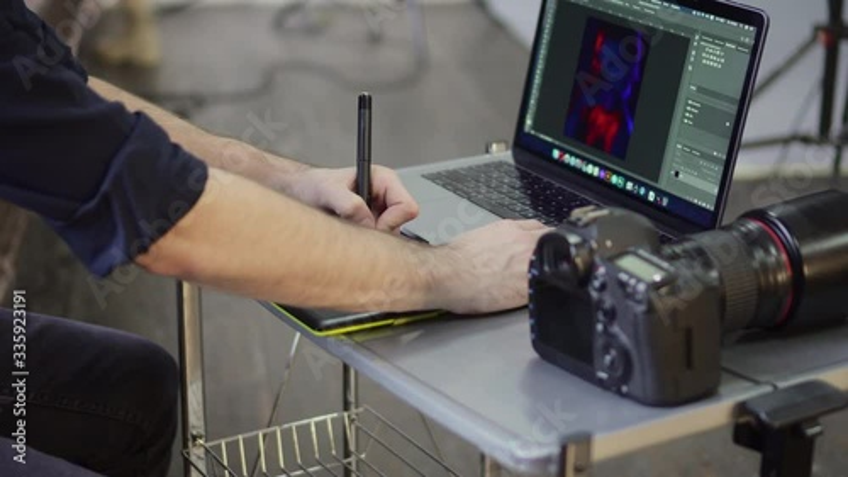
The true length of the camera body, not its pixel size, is 16 cm.
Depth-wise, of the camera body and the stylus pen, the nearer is the camera body.
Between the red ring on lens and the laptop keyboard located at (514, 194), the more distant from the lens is the laptop keyboard.
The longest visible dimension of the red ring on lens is 8 cm.
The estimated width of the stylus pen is 1 cm.
